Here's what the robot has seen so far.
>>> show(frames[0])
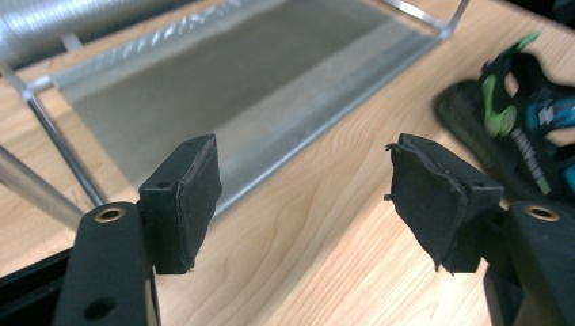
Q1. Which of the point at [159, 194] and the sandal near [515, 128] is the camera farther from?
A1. the sandal near [515, 128]

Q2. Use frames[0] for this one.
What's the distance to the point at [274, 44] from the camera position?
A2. around 15.4 in

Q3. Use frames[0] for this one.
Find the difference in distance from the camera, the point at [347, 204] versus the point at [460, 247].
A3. around 7.5 in

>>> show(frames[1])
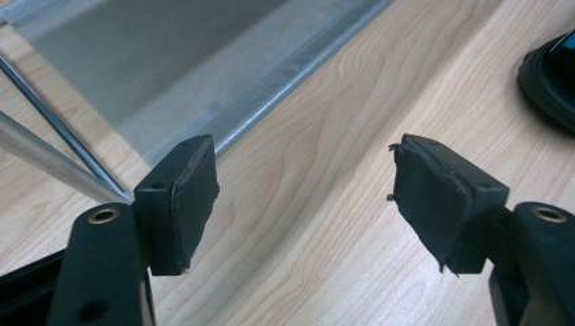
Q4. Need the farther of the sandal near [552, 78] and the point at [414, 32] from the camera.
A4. the point at [414, 32]

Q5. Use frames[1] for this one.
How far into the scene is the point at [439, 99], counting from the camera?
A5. around 10.1 in

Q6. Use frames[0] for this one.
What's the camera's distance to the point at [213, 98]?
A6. around 13.1 in

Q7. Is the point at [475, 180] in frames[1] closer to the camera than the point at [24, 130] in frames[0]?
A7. yes

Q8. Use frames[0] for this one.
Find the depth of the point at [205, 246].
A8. around 9.5 in

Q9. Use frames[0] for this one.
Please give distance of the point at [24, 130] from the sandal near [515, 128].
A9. around 18.4 in

